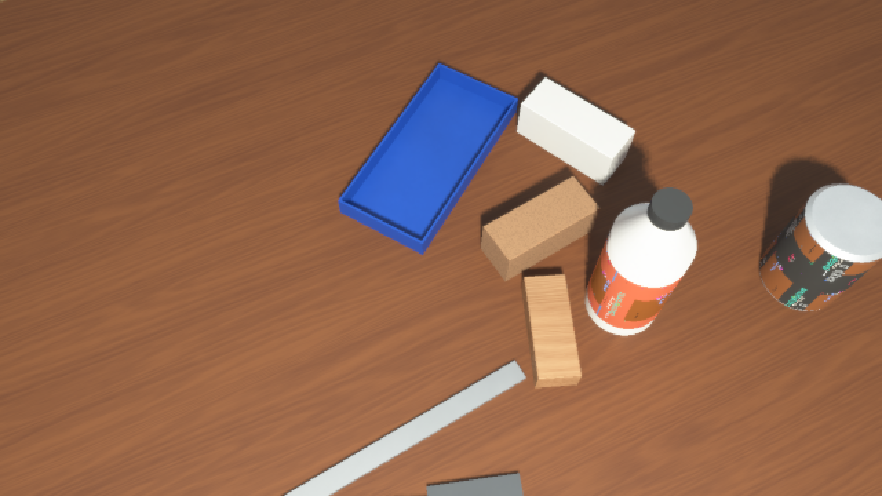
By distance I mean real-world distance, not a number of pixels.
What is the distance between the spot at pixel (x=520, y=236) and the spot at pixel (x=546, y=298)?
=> 60 millimeters.
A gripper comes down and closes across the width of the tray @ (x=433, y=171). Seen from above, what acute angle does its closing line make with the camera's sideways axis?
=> 29 deg.
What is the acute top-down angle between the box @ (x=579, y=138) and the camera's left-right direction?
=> 38 deg.
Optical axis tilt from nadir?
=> 27 deg.
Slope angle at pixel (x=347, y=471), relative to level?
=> 1 deg.
